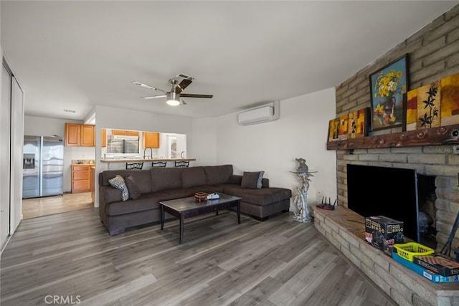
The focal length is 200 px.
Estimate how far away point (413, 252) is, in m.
1.718
